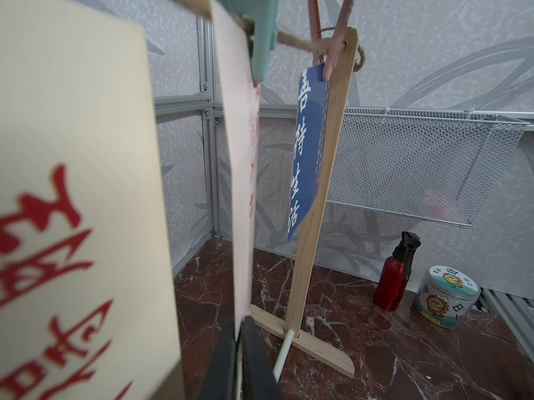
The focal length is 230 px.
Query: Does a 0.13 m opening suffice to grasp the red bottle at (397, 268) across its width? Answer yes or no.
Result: yes
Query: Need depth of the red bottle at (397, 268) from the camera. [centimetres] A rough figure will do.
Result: 46 cm
